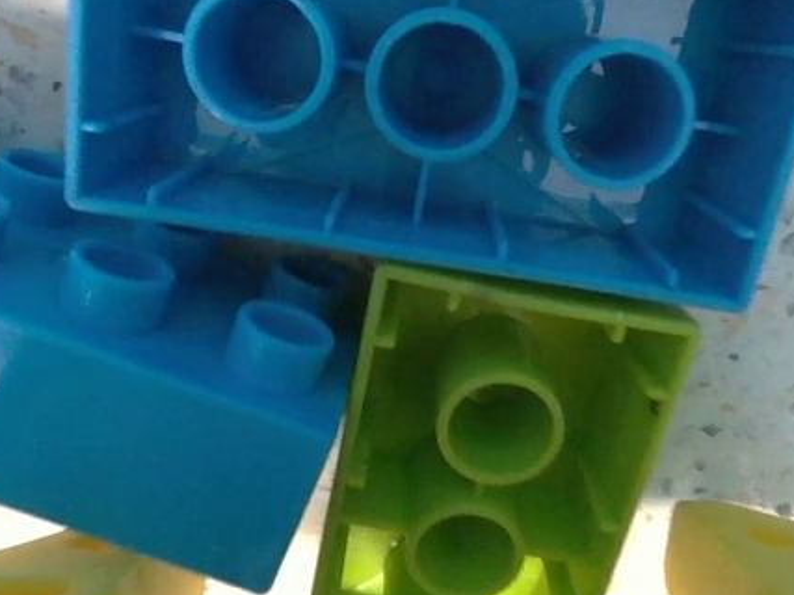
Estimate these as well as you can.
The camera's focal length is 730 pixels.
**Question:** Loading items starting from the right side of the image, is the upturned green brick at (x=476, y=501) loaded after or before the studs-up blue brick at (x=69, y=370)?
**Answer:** before

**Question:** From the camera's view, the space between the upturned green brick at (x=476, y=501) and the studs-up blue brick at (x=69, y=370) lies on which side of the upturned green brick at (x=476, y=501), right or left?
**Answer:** left

